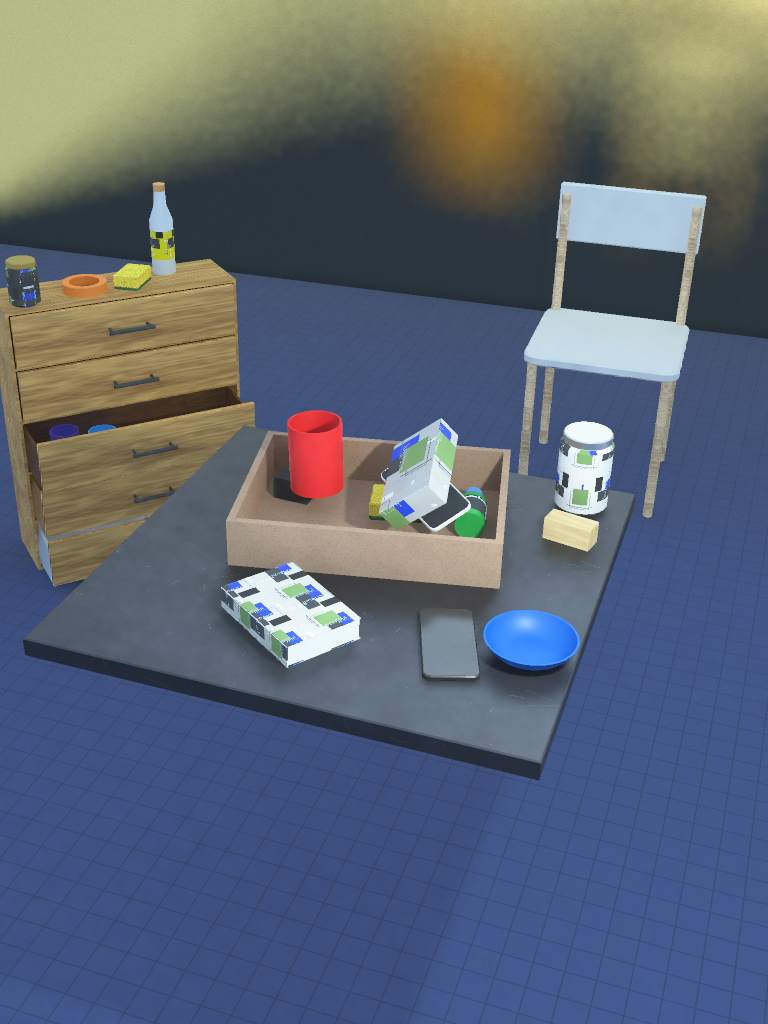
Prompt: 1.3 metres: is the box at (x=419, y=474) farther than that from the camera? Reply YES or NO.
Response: YES

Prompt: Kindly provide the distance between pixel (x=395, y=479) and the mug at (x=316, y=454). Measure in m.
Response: 0.13 metres

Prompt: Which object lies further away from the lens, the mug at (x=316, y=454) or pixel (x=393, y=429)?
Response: Pixel (x=393, y=429)

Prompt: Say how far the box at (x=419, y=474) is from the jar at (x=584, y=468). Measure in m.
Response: 0.29 metres

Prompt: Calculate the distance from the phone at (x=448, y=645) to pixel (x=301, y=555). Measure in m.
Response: 0.28 metres

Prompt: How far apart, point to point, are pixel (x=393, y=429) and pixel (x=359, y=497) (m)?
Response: 2.15 metres

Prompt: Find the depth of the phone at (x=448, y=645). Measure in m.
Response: 1.67 metres

